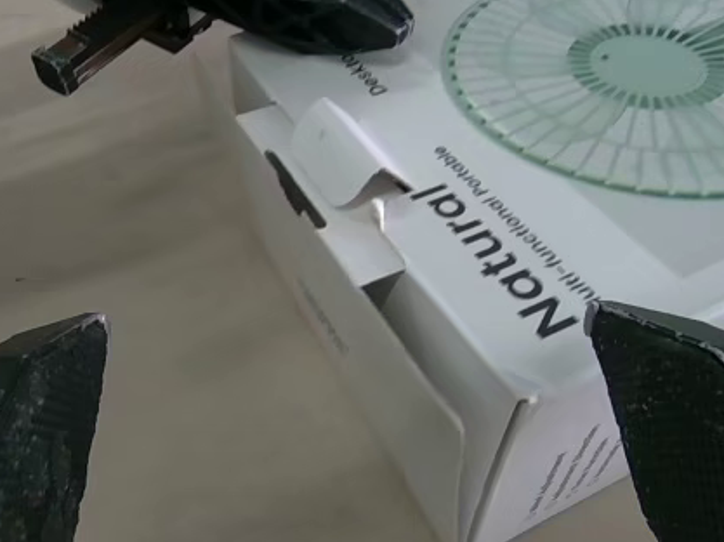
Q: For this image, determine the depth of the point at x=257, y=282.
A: 10.0 inches
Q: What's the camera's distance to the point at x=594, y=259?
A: 5.8 inches
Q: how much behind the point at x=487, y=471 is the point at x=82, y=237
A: 4.8 inches
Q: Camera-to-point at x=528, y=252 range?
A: 5.9 inches
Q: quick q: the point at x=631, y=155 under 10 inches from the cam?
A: Yes
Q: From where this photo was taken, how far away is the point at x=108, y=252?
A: 10.5 inches
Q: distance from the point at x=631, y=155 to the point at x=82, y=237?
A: 8.1 inches
